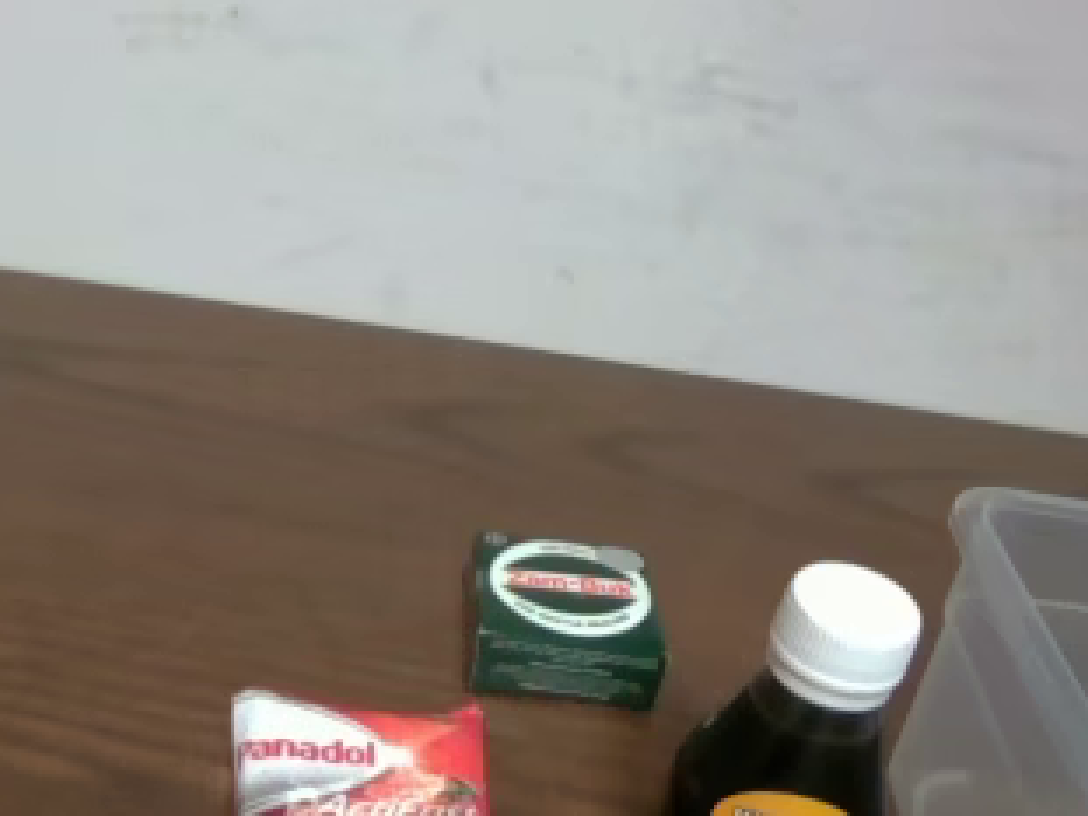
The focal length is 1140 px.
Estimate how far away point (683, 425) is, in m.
0.565
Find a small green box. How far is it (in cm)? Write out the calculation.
Location: (568, 632)
Endpoints: (475, 611), (663, 632)
Span in pixels = sqrt((663 - 475)^2 + (632 - 611)^2) = 189 px
True span: about 6.2 cm
Distance from the camera = focal length * true span / span in pixels = 1140 * 6.2 / 189 = 37.4 cm
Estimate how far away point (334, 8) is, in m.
0.522
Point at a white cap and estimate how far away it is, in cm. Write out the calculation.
Location: (848, 625)
Endpoints: (820, 705), (866, 569)
Span in pixels = sqrt((866 - 820)^2 + (705 - 569)^2) = 144 px
True span: about 3.2 cm
Distance from the camera = focal length * true span / span in pixels = 1140 * 3.2 / 144 = 25.3 cm
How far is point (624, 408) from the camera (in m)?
0.571
